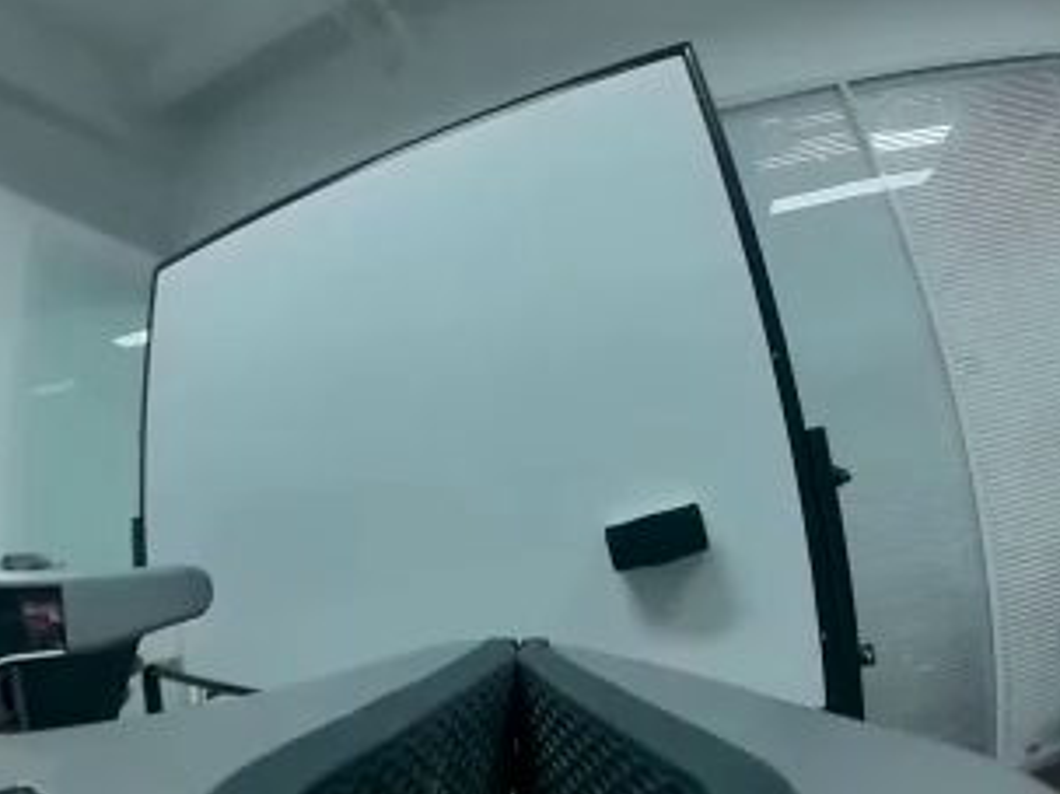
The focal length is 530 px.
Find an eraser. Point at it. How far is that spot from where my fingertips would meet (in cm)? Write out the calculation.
Where the fingertips would meet: at (489, 617), depth ~ 10.7 cm
Eraser: at (659, 533), depth ~ 54.9 cm
Ahead = object depth - fingertip depth = 54.9 - 10.7 = 44.2 cm
Right of the fingertips ~ 15.6 cm
Down from the fingertips ~ 12.5 cm
Straight-line distance = sqrt(ahead**2 + right**2 + down**2) = sqrt(44.2**2 + 15.6**2 + 12.5**2) = 48.5 cm
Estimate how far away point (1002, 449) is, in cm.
129.0
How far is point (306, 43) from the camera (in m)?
2.344
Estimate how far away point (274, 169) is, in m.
2.427
